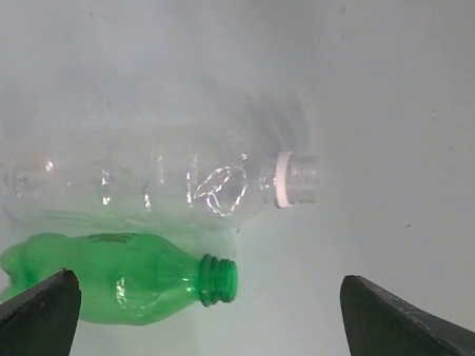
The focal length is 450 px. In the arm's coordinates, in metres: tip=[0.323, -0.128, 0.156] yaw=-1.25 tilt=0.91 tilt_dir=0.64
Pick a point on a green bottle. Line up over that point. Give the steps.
Green bottle: at (143, 278)
Where the gripper would land: (297, 248)
Offset right in the image ≈ -0.085 m
Offset up in the image ≈ -0.017 m
Image right, in the arm's axes = (cos(yaw), sin(yaw)) = (cos(-1.25), sin(-1.25)) = (0.315, -0.949)
Image up, in the arm's axes = (-sin(yaw), cos(yaw)) = (0.949, 0.315)
Move = offset right × image right + offset up × image up = -0.085 × (0.315, -0.949) + (-0.017) × (0.949, 0.315) = (-0.043, 0.075) m
New position = tip + move = (0.323, -0.128) + (-0.043, 0.075) = (0.280, -0.053) m
Distance to move = √((-0.043)² + 0.075²) = 0.086 m
Lined up before the move (within 0.02 m)? 0.086 ≥ 0.02, so no
